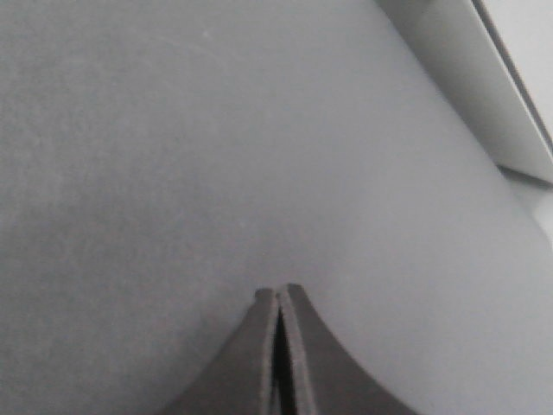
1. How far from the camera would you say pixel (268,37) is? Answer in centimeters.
Roughly 20.7 centimeters.
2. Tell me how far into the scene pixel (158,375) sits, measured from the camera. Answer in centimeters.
The camera is 11.2 centimeters from pixel (158,375).
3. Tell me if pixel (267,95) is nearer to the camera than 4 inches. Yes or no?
no
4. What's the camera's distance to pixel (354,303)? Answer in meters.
0.191 meters, roughly.
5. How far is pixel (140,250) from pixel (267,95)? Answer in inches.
I'd say 3.9 inches.
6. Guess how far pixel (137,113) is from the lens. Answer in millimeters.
Approximately 131 millimeters.
